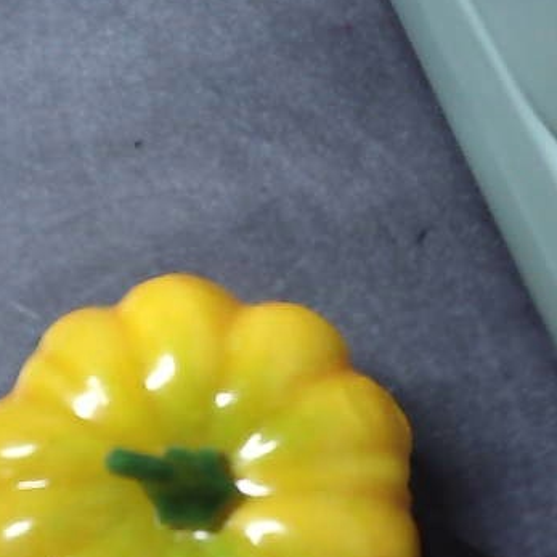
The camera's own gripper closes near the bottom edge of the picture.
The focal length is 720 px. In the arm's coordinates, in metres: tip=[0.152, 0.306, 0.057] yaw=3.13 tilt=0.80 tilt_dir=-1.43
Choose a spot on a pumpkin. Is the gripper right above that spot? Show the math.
Pumpkin: at (190, 504)
Going straight down, the gripper lands at: (191, 546)
Offset right in the picture ~ 0.003 m
Offset up in the picture ~ 0.002 m
Picture right, in the arm's axes = (cos(yaw), sin(yaw)) = (cos(3.13), sin(3.13)) = (-1.000, 0.012)
Picture up, in the arm's axes = (-sin(yaw), cos(yaw)) = (-0.012, -1.000)
Move = offset right * picture right + offset up * picture up = 0.003 * (-1.000, 0.012) + 0.002 * (-0.012, -1.000) = (-0.003, -0.002) m
New position = tip + move = (0.152, 0.306) + (-0.003, -0.002) = (0.149, 0.304) m
Distance to move = sqrt((-0.003)**2 + (-0.002)**2) = 0.004 m
Lined up (within 0.02 m)? 0.004 < 0.02, so yes
